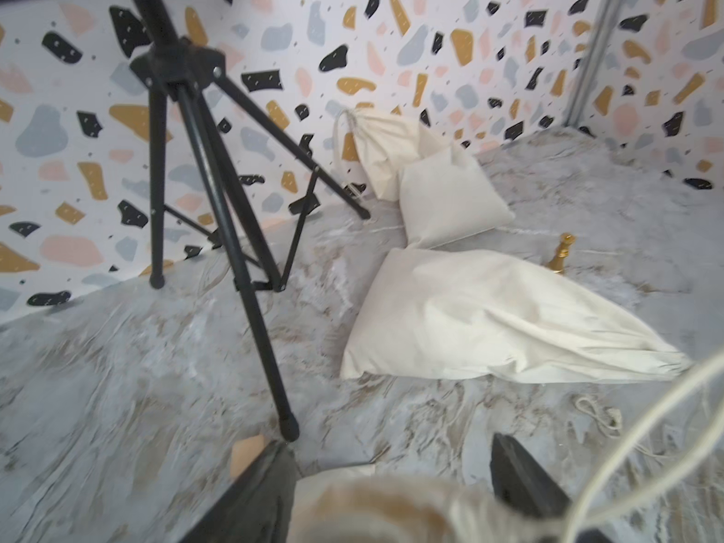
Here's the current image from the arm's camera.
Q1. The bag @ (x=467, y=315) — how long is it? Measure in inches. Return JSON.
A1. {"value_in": 10}

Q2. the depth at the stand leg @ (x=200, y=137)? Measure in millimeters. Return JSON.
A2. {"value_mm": 232}

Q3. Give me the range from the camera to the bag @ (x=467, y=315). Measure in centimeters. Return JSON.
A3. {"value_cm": 30}

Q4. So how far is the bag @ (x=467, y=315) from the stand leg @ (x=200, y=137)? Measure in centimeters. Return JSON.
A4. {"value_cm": 26}

